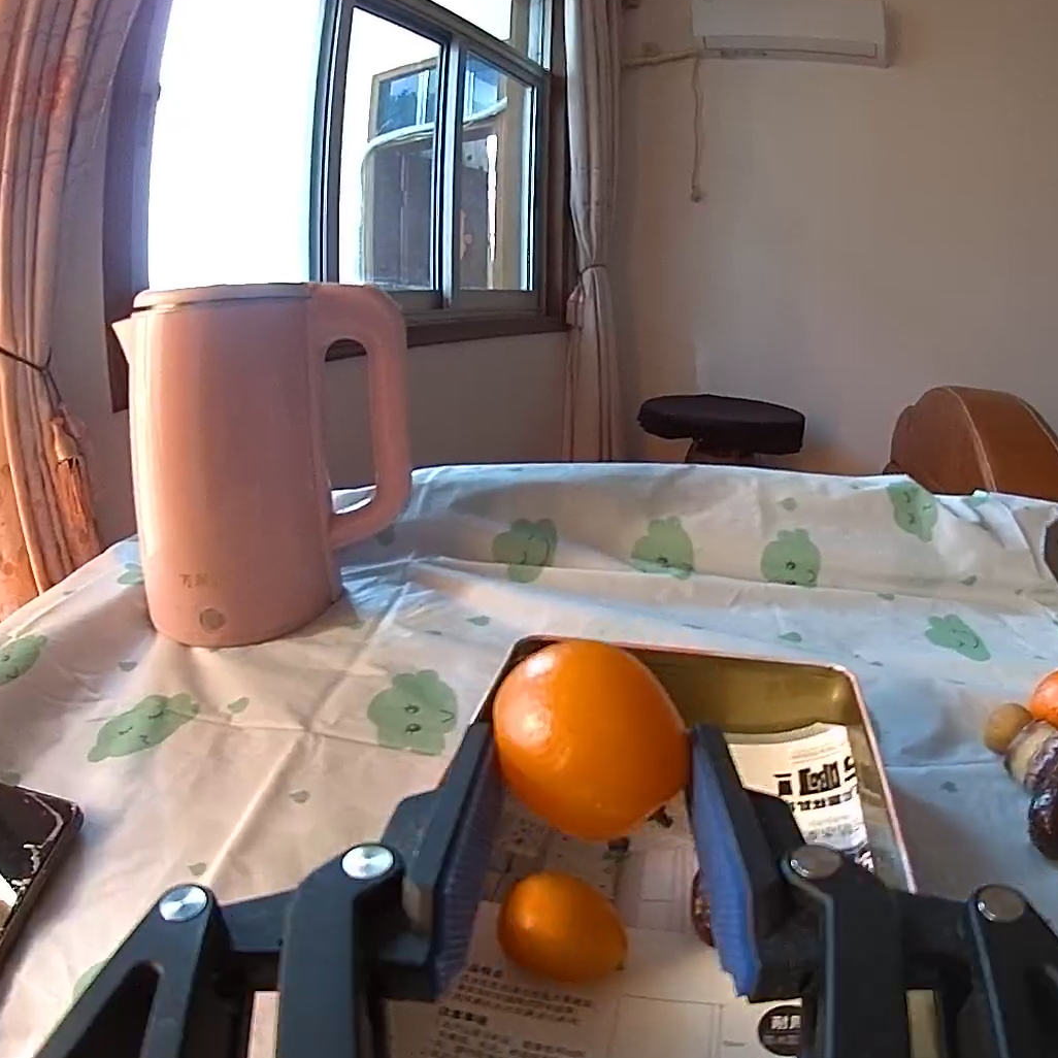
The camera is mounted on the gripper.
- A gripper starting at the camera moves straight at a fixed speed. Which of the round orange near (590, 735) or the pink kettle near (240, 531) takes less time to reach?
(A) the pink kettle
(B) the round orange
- B
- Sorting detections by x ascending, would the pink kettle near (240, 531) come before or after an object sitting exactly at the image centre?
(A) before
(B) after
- A
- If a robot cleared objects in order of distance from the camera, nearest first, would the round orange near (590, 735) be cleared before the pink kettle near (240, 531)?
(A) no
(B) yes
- B
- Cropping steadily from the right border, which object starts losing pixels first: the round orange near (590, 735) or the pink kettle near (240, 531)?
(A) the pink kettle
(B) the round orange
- B
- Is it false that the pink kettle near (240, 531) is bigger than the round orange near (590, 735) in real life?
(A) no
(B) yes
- A
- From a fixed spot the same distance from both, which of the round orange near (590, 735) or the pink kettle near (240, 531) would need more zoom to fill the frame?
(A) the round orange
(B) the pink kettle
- A
